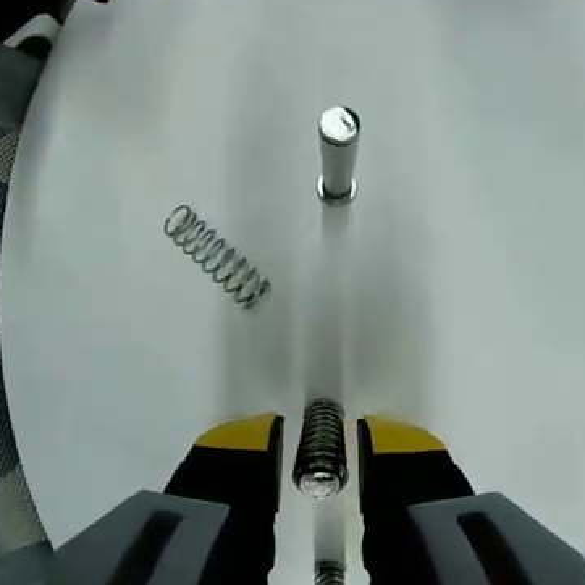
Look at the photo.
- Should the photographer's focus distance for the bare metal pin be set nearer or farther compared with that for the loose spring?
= nearer
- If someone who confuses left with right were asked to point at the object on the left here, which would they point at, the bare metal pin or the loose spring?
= the bare metal pin
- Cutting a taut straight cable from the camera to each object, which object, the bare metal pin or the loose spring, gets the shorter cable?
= the bare metal pin
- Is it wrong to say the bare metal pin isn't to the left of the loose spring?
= no
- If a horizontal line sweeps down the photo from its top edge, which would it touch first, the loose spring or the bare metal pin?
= the bare metal pin
